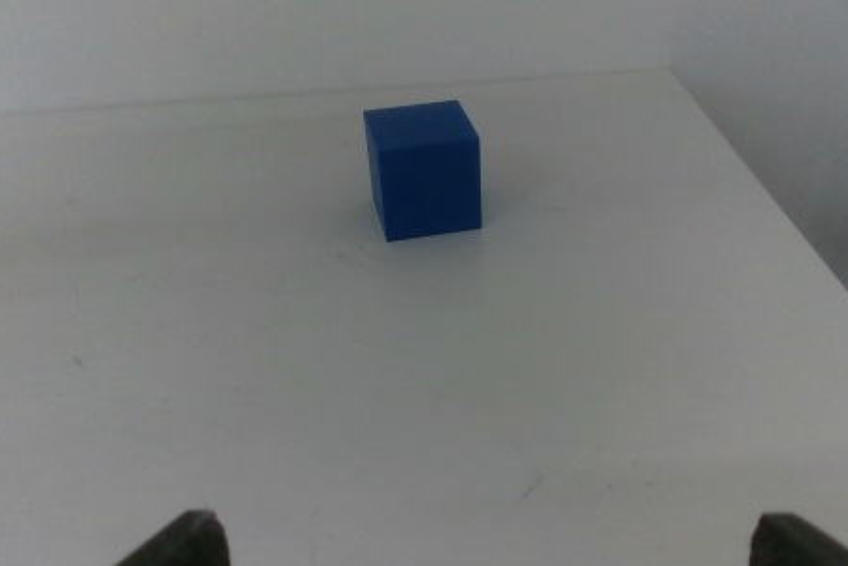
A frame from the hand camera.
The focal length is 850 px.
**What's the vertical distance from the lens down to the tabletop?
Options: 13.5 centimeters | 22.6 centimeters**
22.6 centimeters

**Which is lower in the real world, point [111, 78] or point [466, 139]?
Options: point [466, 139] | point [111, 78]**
point [111, 78]

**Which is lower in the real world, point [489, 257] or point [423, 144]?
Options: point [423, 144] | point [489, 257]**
point [489, 257]

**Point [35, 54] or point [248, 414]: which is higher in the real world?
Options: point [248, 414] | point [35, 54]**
point [35, 54]

